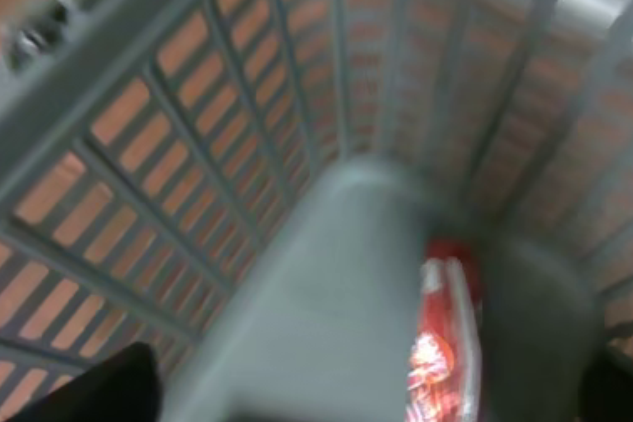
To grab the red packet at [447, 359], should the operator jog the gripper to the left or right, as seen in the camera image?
right
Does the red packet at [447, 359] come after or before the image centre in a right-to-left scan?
before
